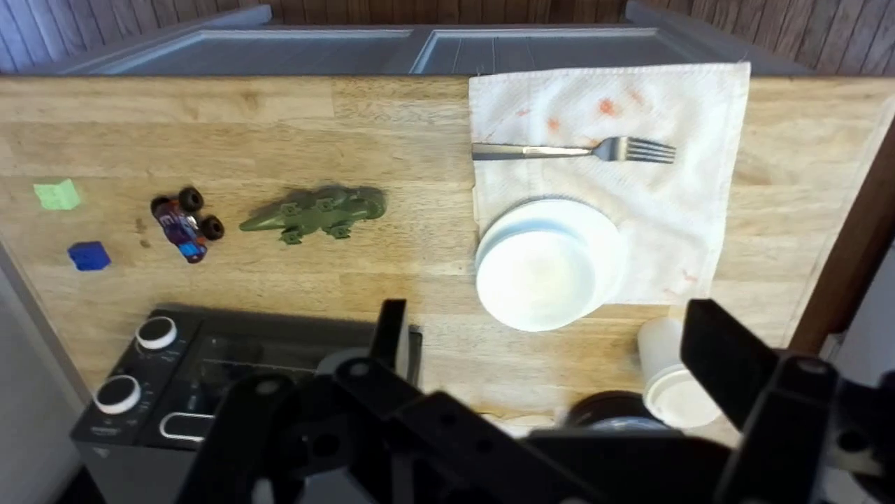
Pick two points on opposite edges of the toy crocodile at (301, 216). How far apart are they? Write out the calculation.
Real size ≈ 16.7 cm
Endpoints: (241, 224), (384, 207)
Size in pixels = √((384 - 241)² + (224 - 207)²) = 144 px
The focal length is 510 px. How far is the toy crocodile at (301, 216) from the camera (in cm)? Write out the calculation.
Depth = focal length × real size / size in pixels = 510 × 16.7 / 144 = 59.1 cm
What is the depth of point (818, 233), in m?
0.588
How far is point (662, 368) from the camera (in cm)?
61.3
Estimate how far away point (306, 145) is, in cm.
56.2
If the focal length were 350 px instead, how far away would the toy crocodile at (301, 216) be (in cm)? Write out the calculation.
Depth = focal length × real size / size in pixels = 350 × 16.7 / 144 = 40.6 cm
